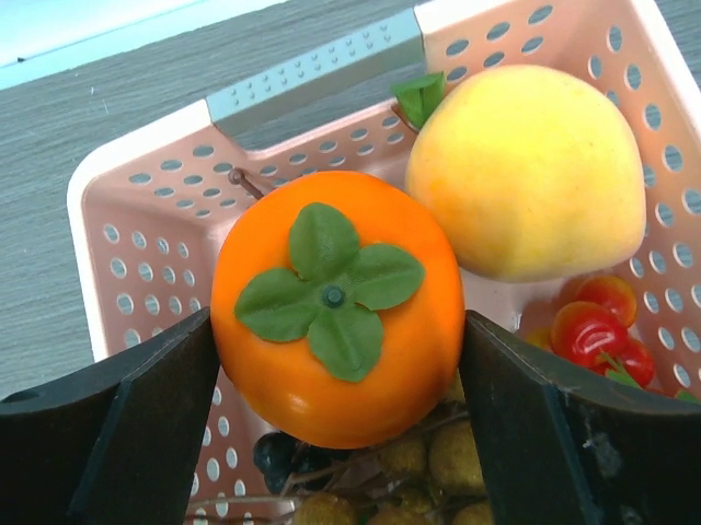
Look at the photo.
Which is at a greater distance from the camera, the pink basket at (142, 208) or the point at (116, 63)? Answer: the point at (116, 63)
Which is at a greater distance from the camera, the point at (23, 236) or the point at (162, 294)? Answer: the point at (23, 236)
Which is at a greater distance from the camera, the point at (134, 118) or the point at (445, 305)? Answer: the point at (134, 118)
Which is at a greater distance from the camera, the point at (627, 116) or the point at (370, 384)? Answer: the point at (627, 116)
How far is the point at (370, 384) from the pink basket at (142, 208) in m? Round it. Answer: about 0.14 m
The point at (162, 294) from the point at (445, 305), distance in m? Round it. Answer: about 0.13 m
